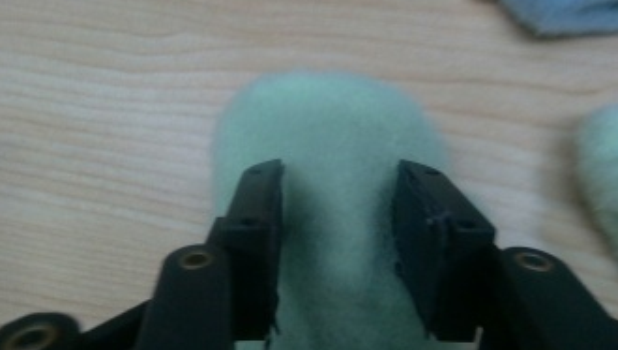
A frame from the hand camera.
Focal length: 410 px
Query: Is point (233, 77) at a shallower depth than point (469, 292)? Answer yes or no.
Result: No
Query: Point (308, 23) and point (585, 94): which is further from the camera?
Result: point (308, 23)
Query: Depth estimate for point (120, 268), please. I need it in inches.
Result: 4.9
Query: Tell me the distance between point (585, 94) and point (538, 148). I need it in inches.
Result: 1.1
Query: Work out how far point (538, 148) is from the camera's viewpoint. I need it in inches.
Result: 5.2
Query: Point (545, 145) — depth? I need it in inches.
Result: 5.2
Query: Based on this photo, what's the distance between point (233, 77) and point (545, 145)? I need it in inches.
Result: 4.3
